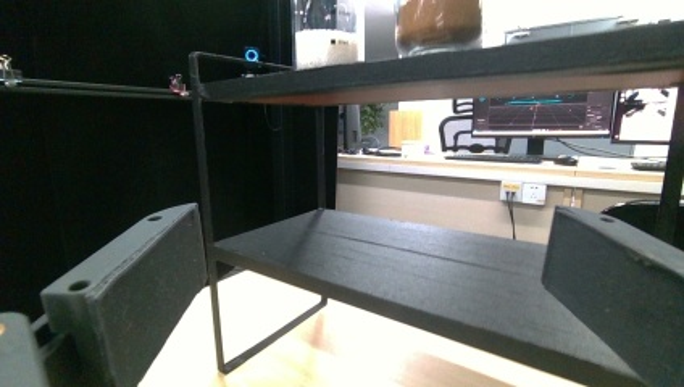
How big is the depth gap between the point at (505, 202) and the point at (392, 347) in meters? approx. 1.1 m
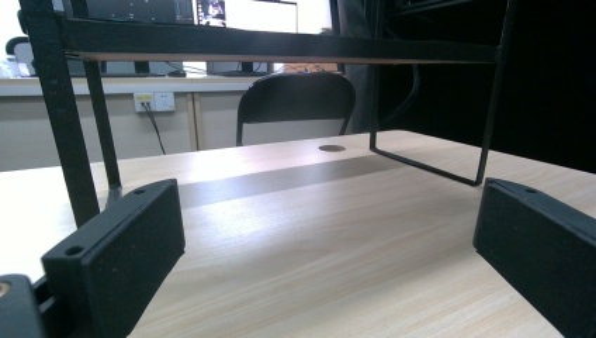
How big is the depth gap between the point at (232, 20) and the point at (378, 266) in meters? approx. 1.6 m
